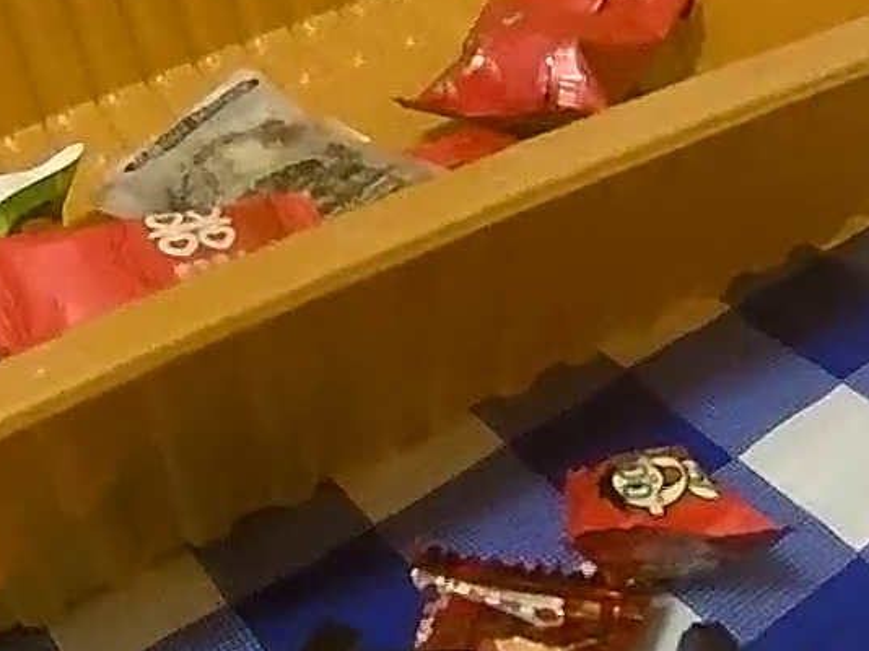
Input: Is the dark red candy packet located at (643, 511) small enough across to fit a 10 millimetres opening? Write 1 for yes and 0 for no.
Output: 0
